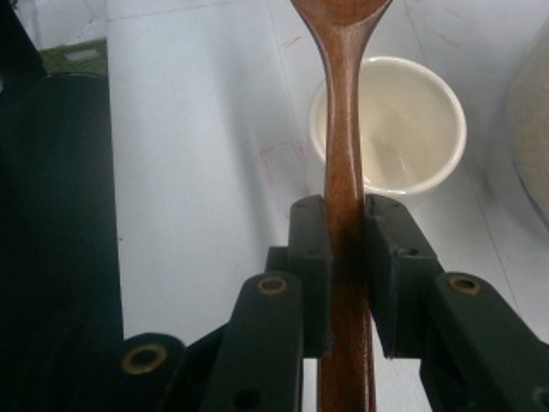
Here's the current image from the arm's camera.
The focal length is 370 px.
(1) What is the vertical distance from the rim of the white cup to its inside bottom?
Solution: Around 6.3 cm.
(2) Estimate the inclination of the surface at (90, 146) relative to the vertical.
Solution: Around 71 deg.
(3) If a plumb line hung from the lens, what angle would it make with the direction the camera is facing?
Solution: Around 18 deg.
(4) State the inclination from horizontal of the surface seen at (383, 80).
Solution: Around 85 deg.
